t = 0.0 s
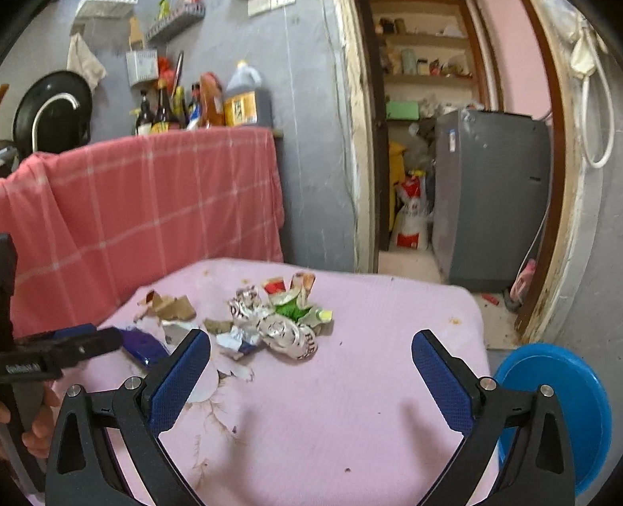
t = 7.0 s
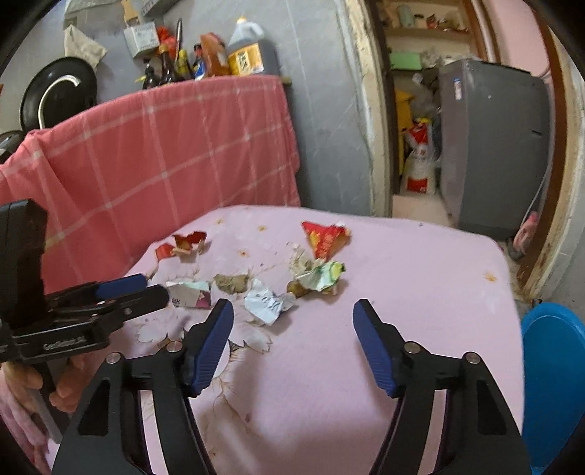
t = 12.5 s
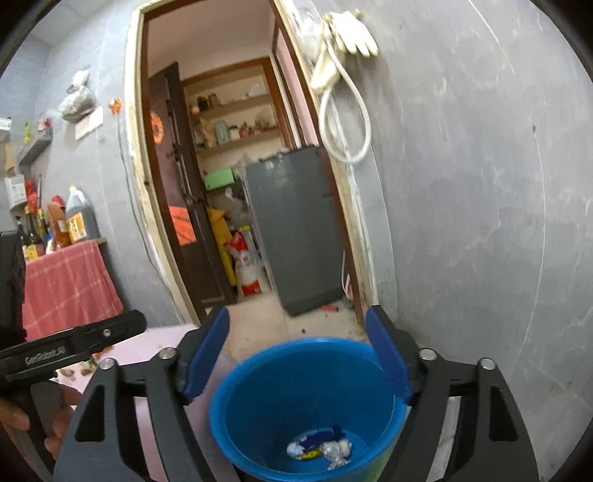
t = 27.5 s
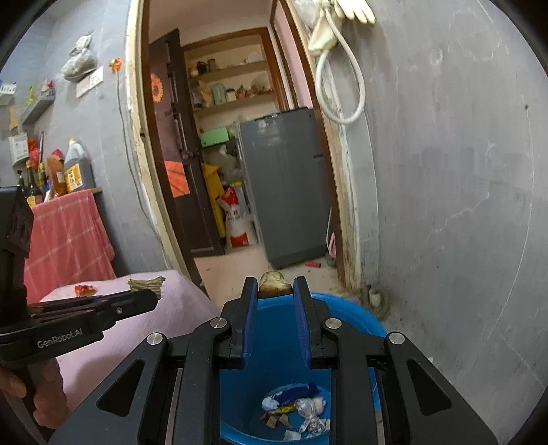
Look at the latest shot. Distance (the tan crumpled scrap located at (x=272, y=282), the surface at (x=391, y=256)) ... 28.9 inches
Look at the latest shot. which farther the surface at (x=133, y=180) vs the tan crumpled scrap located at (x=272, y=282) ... The surface at (x=133, y=180)
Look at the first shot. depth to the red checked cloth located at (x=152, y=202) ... 12.6 inches
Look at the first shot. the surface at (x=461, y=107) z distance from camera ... 53.3 inches
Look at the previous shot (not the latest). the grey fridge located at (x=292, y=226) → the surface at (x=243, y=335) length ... 25.9 inches
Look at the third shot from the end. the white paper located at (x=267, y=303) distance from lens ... 6.0 inches
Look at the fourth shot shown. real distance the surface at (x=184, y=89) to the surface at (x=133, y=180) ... 43.1 inches
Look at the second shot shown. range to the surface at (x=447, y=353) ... 4.2 inches
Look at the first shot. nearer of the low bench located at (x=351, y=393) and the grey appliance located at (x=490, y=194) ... The low bench
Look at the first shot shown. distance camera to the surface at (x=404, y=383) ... 6.2 inches
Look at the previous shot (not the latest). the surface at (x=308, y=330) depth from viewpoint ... 42.8 inches
